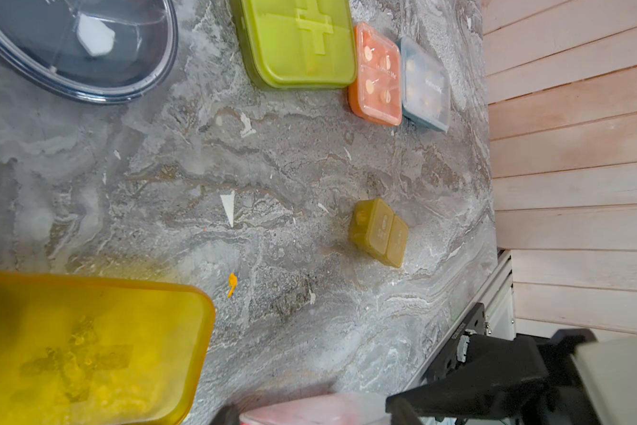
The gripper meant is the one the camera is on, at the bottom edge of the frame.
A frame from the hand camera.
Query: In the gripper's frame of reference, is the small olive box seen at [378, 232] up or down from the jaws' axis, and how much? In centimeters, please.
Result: down: 2.9cm
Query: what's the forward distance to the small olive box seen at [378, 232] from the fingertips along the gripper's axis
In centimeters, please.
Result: 17.2cm
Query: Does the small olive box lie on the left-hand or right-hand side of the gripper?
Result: right
